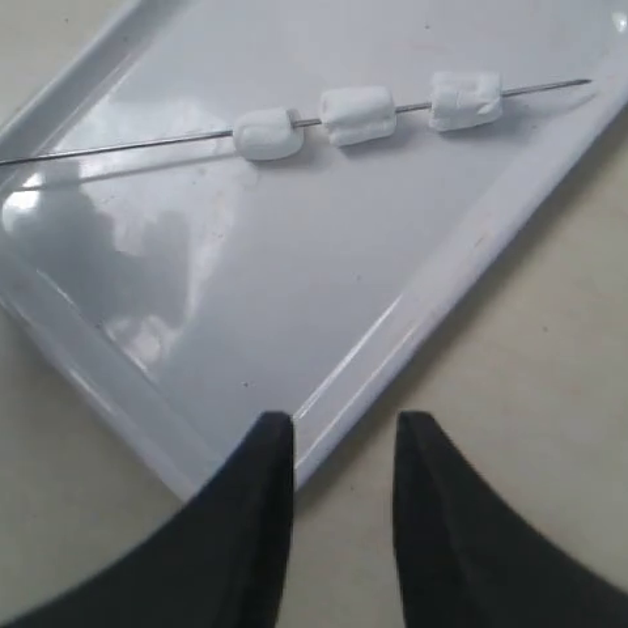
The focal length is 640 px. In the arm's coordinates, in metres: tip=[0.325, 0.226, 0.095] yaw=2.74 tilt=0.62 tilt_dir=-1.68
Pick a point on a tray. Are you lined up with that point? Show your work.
Tray: pixel (203, 288)
Going straight down, the gripper lands at: (404, 450)
Offset right in the image: about -0.076 m
Offset up in the image: about 0.060 m
Image right, in the arm's axes = (cos(yaw), sin(yaw)) = (cos(2.74), sin(2.74)) = (-0.920, 0.391)
Image up, in the arm's axes = (-sin(yaw), cos(yaw)) = (-0.391, -0.920)
Move = offset right * image right + offset up * image up = -0.076 * (-0.920, 0.391) + 0.060 * (-0.391, -0.920) = (0.046, -0.085) m
Target = tip + move = (0.325, 0.226) + (0.046, -0.085) = (0.371, 0.141) m
Distance to move = sqrt(0.046^2 + (-0.085)^2) = 0.097 m
Lined up (within 0.02 m)? 0.097 >= 0.02, so no
